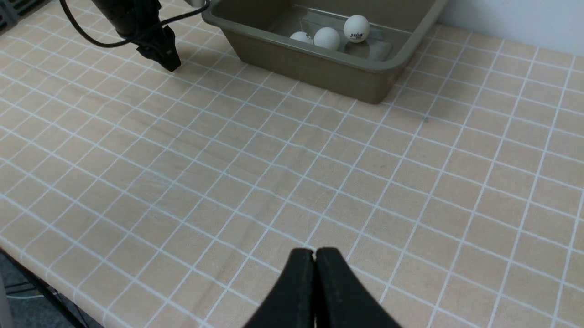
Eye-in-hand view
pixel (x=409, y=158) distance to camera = 504 mm
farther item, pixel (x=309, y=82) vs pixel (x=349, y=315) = Pixel (x=309, y=82)
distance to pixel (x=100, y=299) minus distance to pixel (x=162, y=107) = -172 mm
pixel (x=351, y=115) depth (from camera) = 559 mm
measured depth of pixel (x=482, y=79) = 575 mm
